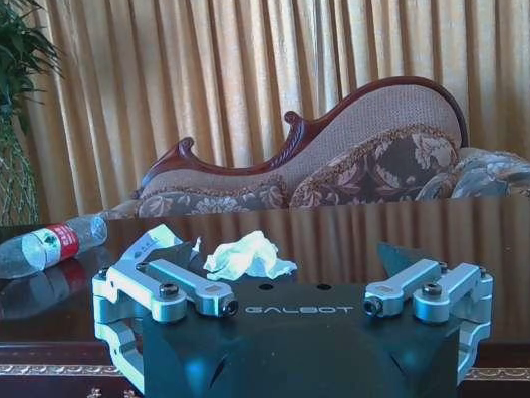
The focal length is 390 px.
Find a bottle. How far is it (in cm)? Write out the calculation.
Location: (26, 254)
Opposite edges: (29, 232), (41, 270)
Size in pixels = sqrt((41 - 29)^2 + (270 - 232)^2) = 40 px
Actual size ≈ 6.2 cm
Distance = focal length * actual size / size in pixels = 390 * 6.2 / 40 = 60.5 cm
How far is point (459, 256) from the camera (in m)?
0.510
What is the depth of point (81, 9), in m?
2.588
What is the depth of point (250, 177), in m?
1.964
